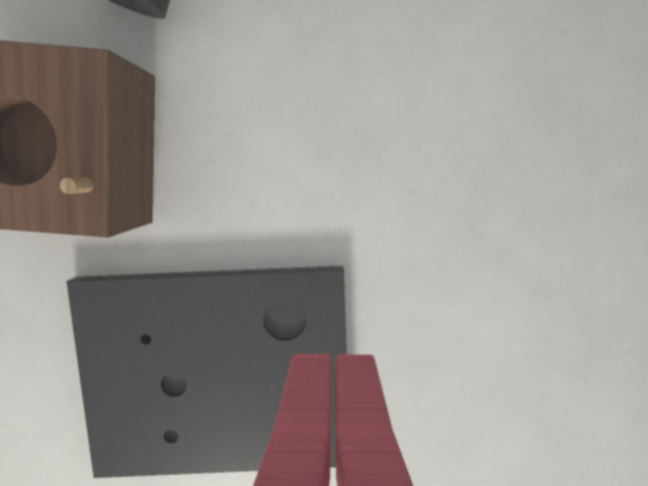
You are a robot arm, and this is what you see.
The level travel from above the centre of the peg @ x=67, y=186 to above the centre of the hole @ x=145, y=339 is 9 centimeters.
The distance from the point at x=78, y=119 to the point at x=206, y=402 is 17 centimeters.
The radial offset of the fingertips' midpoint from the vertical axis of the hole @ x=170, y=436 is 15 centimeters.
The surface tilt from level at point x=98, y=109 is 0 degrees.
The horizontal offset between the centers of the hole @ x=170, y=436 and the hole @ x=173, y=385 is 3 centimeters.
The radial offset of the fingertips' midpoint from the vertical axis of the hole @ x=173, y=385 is 12 centimeters.
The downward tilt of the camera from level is 80 degrees.
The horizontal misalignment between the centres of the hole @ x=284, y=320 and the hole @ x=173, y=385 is 8 centimeters.
